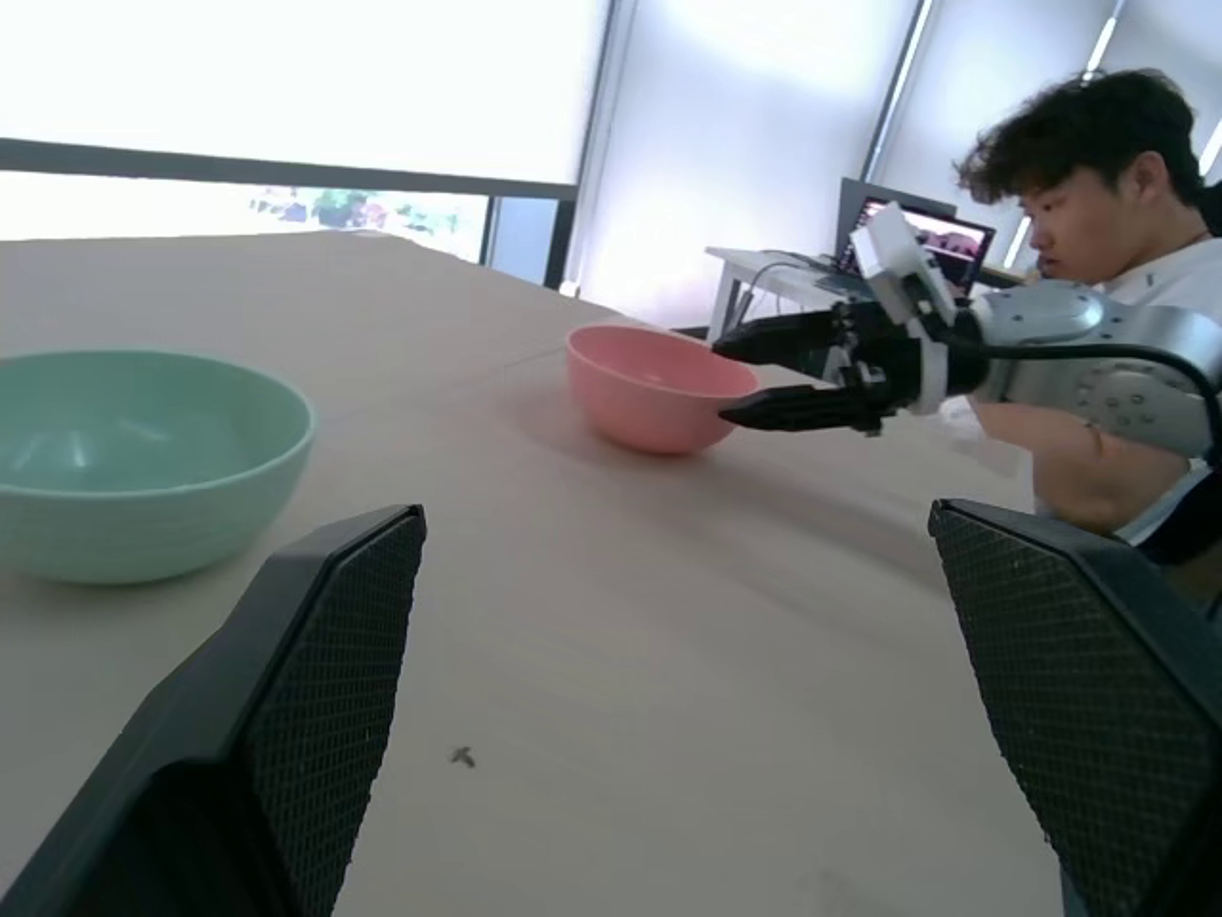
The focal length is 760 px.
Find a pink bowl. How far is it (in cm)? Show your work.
Location: (652, 390)
Edges: (570, 370), (721, 408)
Span in pixels = sqrt((721 - 570)^2 + (408 - 370)^2) = 156 px
Real span ≈ 9.4 cm
Distance from the camera = focal length * real span / span in pixels = 760 * 9.4 / 156 = 45.8 cm
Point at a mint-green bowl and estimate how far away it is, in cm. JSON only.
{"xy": [146, 459], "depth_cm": 33.1}
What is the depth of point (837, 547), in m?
0.412
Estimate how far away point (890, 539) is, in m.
0.434
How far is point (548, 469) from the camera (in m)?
0.434
